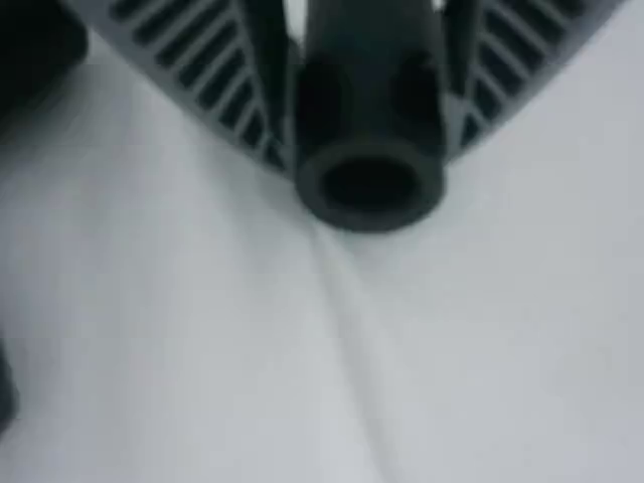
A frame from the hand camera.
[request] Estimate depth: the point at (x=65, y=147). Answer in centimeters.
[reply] Depth: 13.3 cm.
